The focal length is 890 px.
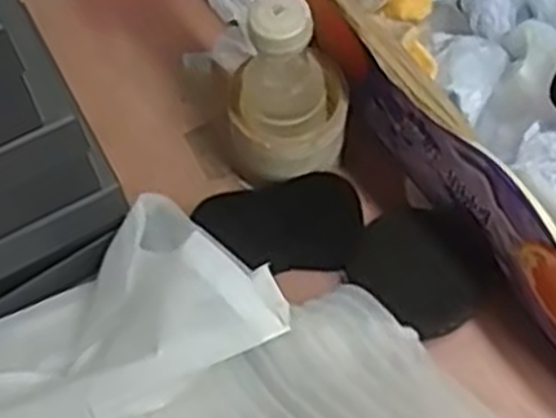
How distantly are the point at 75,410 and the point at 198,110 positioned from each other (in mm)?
290

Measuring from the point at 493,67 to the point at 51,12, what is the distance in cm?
42.3

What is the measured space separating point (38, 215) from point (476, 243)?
30.5cm

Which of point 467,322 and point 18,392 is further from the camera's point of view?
point 467,322

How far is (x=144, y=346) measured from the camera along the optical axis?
53.4 cm

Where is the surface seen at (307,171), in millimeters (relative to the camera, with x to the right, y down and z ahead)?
(21, -28, 655)

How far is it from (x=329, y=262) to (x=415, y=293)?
0.214 ft

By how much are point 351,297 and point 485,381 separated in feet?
0.372

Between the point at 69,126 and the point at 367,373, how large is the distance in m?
0.250

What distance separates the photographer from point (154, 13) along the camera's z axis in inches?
30.82

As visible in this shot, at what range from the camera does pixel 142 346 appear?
53.4cm

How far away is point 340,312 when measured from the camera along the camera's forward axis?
0.611m

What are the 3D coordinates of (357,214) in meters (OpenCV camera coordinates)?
(0.058, 0.003, 0.657)

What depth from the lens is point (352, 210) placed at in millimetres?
657

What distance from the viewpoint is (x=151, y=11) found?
0.785 metres

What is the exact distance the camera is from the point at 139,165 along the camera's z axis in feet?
2.342

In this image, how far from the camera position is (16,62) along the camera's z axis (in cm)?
44.1

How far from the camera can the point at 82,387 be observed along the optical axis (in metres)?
0.512

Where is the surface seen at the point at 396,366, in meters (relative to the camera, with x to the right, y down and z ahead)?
(0.077, 0.101, 0.597)
